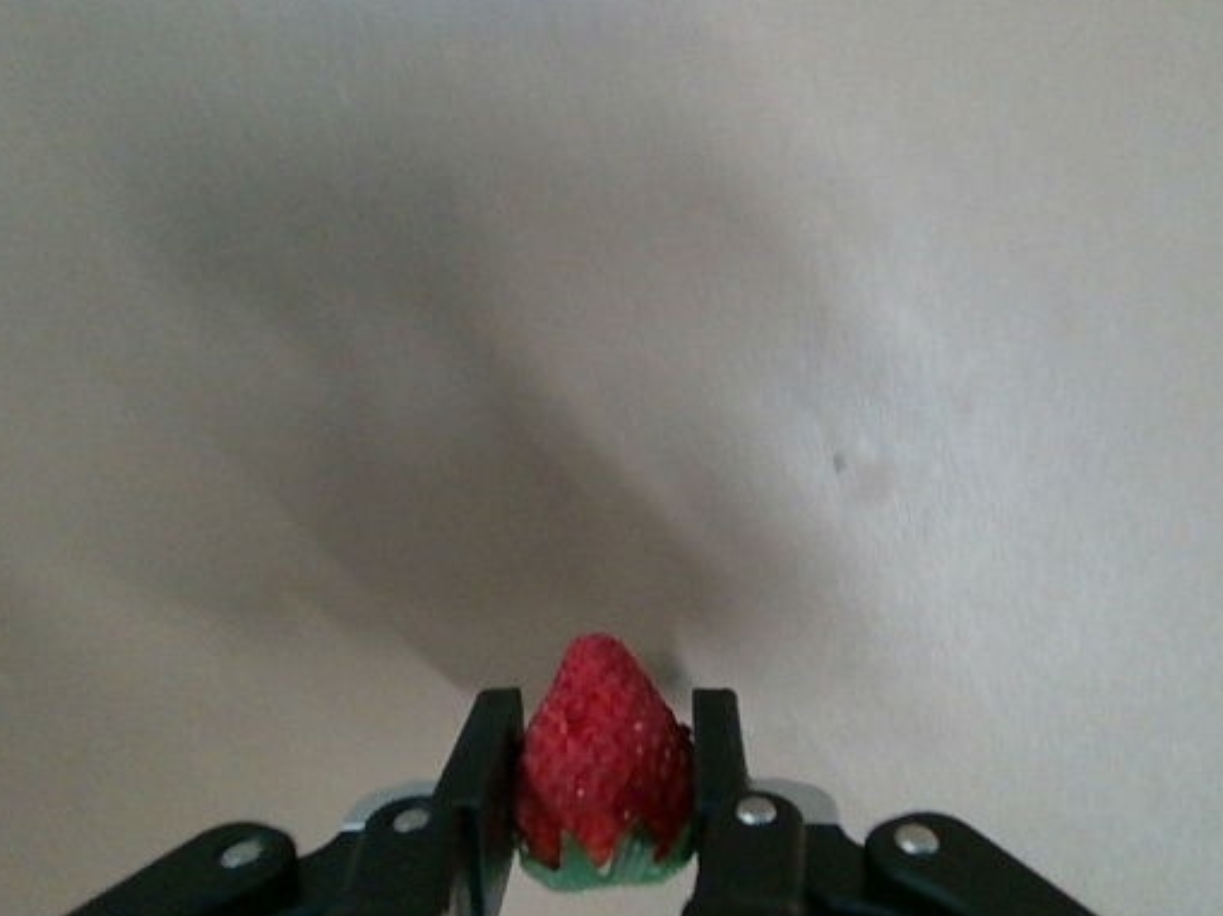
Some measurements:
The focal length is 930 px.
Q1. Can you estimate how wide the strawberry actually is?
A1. 0.026 meters

